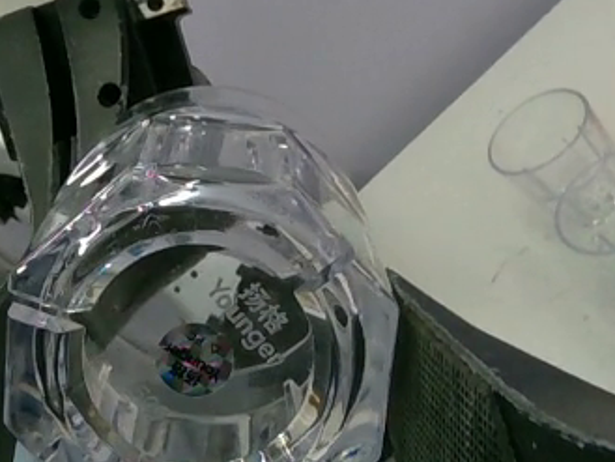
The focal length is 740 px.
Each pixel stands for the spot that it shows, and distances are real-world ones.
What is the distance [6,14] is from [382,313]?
187 millimetres

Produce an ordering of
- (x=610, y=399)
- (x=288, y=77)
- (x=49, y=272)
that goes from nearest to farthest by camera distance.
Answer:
(x=610, y=399)
(x=49, y=272)
(x=288, y=77)

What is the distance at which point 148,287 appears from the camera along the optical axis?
0.115 meters

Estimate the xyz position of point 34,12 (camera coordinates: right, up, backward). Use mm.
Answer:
(-92, 74, -235)

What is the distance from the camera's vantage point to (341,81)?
0.853 metres

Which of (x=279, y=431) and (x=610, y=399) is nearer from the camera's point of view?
(x=610, y=399)

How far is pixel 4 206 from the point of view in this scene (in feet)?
1.864

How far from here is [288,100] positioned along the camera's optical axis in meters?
0.848

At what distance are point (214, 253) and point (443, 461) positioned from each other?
0.043 metres

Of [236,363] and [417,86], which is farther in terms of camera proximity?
[417,86]

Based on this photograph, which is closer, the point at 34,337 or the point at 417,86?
the point at 34,337

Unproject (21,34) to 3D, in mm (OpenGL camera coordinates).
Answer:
(-96, 66, -232)

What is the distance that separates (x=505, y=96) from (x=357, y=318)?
2.349 ft

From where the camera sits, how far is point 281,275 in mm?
115

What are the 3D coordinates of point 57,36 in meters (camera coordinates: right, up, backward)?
(-0.084, 0.065, -0.235)

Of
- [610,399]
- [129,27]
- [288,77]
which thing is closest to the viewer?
[610,399]

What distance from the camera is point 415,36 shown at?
0.848m

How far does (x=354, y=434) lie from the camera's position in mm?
123

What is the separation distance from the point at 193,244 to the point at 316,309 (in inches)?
0.86

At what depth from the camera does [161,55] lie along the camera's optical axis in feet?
0.811

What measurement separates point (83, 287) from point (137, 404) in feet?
0.074

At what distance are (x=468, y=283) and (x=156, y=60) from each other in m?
0.472

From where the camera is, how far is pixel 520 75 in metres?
0.796
